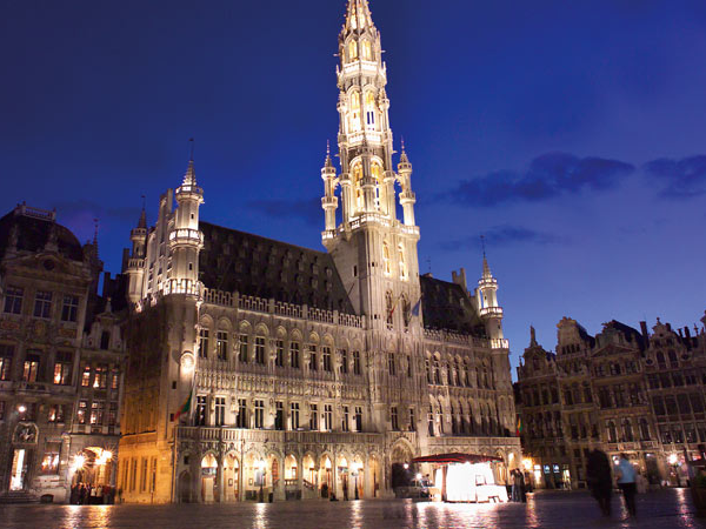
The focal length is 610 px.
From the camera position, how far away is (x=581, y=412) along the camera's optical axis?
67.9m

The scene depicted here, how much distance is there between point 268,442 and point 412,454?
48.6ft

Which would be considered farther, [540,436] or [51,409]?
[540,436]

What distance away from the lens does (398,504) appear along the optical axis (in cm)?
3115

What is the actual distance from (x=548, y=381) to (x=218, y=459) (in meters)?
43.4

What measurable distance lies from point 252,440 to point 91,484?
11.5m

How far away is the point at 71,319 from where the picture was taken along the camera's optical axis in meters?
42.4

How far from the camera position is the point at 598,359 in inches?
2695

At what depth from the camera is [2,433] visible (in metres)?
37.1

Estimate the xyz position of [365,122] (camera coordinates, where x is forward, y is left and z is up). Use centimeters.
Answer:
(6598, -124, 1528)

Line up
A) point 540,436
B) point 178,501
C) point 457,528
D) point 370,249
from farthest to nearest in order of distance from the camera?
1. point 540,436
2. point 370,249
3. point 178,501
4. point 457,528

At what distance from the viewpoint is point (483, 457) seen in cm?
4002

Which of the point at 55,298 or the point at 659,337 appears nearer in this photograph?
the point at 55,298

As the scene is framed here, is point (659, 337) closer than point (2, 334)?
No

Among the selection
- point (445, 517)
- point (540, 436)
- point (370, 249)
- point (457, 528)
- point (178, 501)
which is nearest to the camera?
point (457, 528)

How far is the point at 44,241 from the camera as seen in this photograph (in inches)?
1747

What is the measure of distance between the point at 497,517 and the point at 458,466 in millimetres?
15935

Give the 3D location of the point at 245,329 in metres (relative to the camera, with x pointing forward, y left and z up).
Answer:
(46.64, 8.38, -5.06)

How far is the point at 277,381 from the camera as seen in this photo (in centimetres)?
4713

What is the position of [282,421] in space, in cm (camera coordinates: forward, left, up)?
(4695, 548, -1219)

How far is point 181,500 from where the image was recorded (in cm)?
3853

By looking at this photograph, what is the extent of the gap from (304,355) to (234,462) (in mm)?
10608

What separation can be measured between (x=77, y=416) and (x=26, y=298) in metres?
8.98
